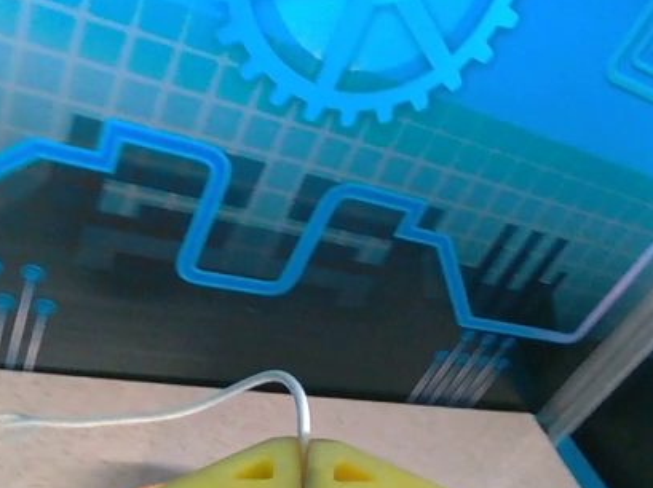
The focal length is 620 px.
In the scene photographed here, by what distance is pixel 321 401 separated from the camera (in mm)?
787

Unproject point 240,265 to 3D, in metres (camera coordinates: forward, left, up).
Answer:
(0.638, 0.089, -0.022)

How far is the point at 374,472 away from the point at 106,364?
63.4 cm

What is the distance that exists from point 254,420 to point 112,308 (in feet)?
0.700

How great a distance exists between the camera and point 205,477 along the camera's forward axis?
0.077 metres

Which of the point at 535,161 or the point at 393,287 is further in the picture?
the point at 393,287

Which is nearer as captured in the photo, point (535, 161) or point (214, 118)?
point (214, 118)

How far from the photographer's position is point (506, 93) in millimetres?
615

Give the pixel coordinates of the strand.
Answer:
[152, 418]

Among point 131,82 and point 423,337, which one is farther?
point 423,337

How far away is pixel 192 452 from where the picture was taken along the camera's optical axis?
0.635 m

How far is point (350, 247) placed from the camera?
2.203 feet

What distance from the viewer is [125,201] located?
55.2cm

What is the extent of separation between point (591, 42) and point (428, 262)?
27.9 cm

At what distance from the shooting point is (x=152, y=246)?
0.590m

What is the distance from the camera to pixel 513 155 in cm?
66.4

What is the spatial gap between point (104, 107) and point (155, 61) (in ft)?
0.187

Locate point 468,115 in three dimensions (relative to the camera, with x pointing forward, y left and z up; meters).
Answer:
(0.618, -0.139, 0.126)
